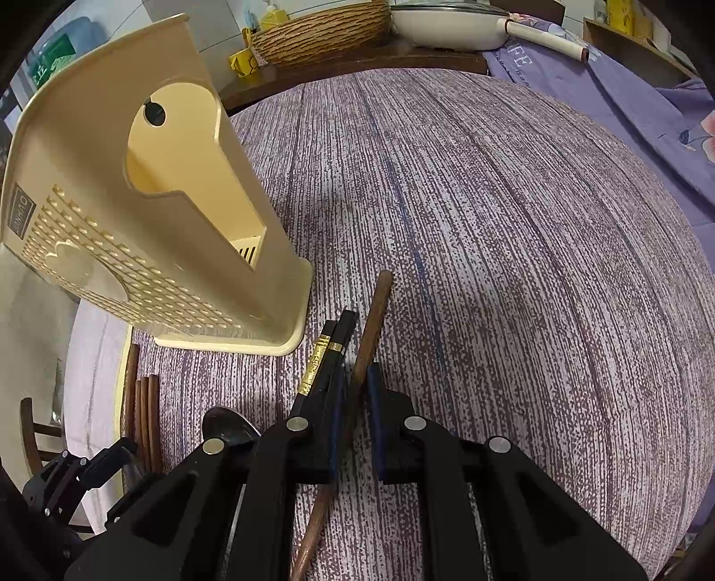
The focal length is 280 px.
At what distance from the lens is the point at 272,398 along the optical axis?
134 mm

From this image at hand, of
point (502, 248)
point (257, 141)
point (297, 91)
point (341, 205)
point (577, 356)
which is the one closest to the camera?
point (577, 356)

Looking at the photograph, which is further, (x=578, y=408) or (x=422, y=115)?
(x=422, y=115)

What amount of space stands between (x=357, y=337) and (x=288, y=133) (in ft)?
0.840

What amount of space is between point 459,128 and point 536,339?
0.206m

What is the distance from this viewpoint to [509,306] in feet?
0.417

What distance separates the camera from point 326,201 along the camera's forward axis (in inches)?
7.60

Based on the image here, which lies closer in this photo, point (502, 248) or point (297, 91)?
point (502, 248)

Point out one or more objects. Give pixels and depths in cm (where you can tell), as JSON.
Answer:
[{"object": "wicker basket", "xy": [322, 31]}, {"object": "white pan", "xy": [452, 27]}, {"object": "brown wooden stick", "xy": [370, 322], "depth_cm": 13.9}, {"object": "purple floral cloth", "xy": [647, 90]}]

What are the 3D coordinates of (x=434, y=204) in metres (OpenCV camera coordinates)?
(0.051, -0.064, 0.170)

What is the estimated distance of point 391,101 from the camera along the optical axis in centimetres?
26.2

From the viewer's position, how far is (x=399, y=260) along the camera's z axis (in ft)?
0.509

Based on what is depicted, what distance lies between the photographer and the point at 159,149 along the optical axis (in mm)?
87

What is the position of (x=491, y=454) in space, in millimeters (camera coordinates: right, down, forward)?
(38, 43, 62)

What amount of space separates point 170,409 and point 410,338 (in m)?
0.161

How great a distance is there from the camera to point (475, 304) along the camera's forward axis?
5.22 inches

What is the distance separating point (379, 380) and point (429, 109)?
28.0 cm

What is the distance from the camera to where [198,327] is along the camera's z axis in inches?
4.88
